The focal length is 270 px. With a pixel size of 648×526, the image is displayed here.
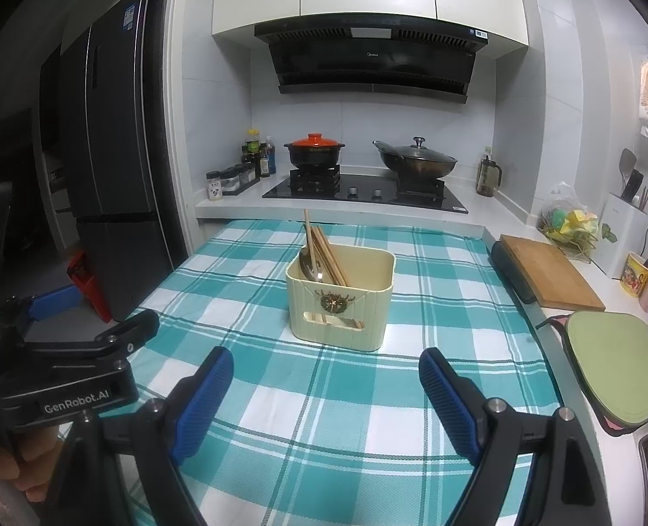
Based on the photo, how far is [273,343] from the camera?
43.8 cm

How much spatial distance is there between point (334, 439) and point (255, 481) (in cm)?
11.6

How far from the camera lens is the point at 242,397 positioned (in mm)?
343

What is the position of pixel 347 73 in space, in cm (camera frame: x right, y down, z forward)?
(10.5, -84.2, 98.0)

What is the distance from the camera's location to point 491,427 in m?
0.064

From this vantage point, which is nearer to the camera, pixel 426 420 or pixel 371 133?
pixel 426 420

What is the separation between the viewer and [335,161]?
1.067m

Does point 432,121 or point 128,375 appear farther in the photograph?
point 432,121

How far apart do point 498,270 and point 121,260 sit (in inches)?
63.00

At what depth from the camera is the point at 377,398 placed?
0.344m

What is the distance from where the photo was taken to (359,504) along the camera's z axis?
210 millimetres

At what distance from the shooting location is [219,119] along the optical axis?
3.233 feet

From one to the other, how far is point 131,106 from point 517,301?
4.535 ft

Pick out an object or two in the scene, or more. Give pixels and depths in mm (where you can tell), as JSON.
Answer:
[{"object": "teal checked tablecloth", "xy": [250, 285], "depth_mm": 586}, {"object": "metal spoon", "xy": [307, 266], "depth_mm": 454}, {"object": "cream utensil holder", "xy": [340, 296], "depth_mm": 377}, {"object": "green mat", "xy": [620, 365]}, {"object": "wooden cutting board", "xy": [549, 272], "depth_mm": 471}]

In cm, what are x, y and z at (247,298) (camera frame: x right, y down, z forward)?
(-16.0, 7.3, 54.4)

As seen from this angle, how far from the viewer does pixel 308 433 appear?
298mm

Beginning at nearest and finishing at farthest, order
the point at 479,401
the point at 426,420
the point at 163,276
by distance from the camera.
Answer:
the point at 479,401 → the point at 426,420 → the point at 163,276

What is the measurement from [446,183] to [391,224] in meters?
0.649
